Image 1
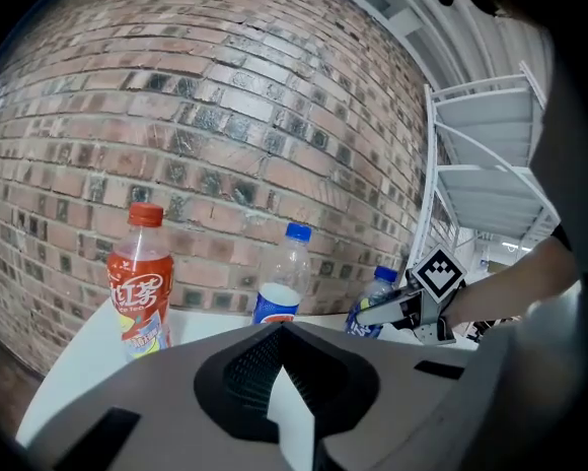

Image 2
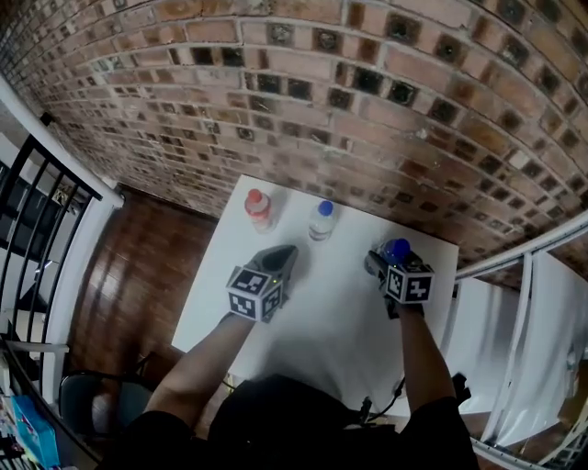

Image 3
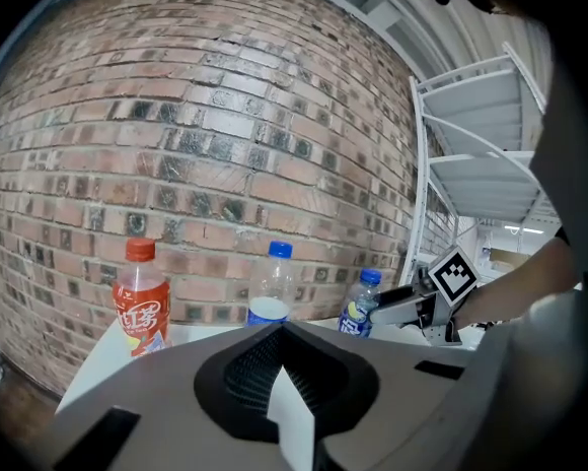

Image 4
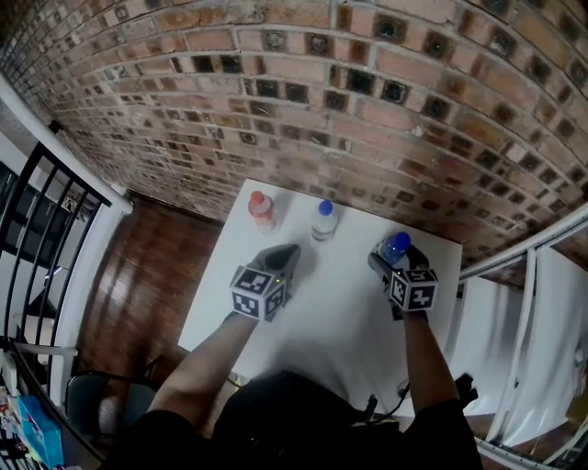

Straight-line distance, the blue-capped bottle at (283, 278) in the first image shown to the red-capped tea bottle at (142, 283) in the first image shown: 14 cm.
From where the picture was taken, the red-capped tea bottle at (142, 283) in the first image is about 9 cm away.
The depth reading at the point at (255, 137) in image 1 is 28 cm.
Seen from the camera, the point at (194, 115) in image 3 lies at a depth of 24 cm.
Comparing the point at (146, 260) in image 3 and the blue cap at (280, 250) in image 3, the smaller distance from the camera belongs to the point at (146, 260) in image 3.
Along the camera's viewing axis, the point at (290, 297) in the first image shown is 18 cm out.
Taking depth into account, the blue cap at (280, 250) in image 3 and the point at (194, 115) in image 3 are 33 cm apart.
